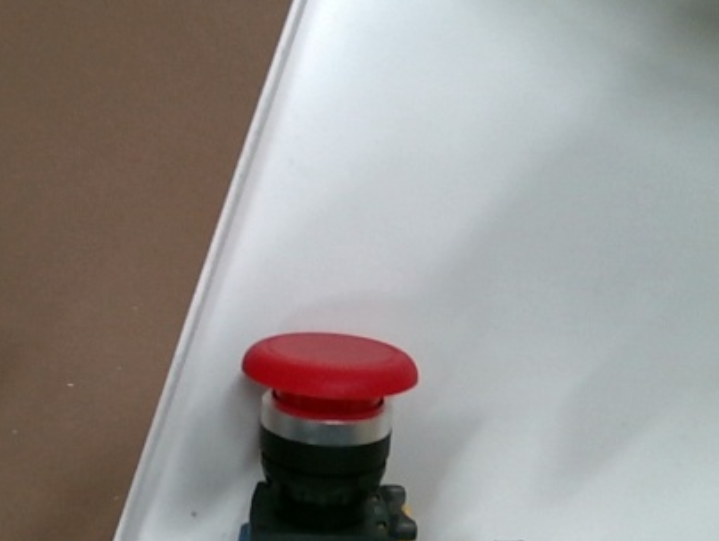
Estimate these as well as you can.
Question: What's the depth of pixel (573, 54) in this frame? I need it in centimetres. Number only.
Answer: 18.0

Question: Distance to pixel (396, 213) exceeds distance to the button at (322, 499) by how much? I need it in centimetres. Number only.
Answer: 2.9

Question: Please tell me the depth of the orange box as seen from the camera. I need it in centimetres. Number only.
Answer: Not in frame

